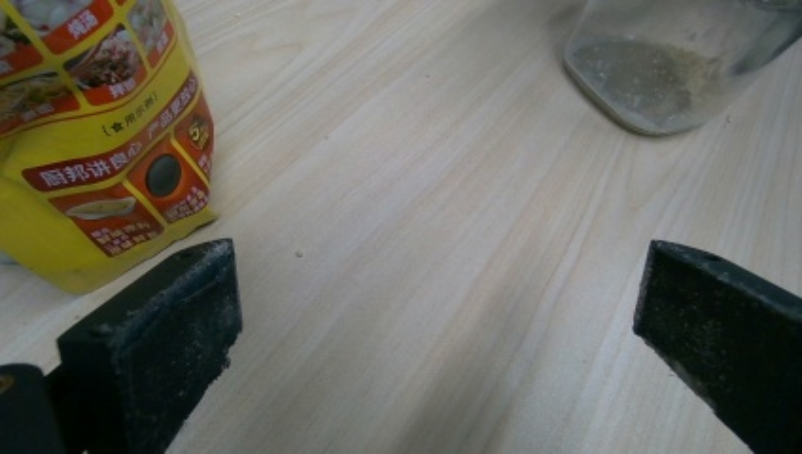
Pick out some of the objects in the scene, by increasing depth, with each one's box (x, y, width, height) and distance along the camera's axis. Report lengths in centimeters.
- yellow seasoning bag: [0, 0, 214, 293]; 9.0 cm
- clear glass jar: [564, 0, 238, 134]; 17.4 cm

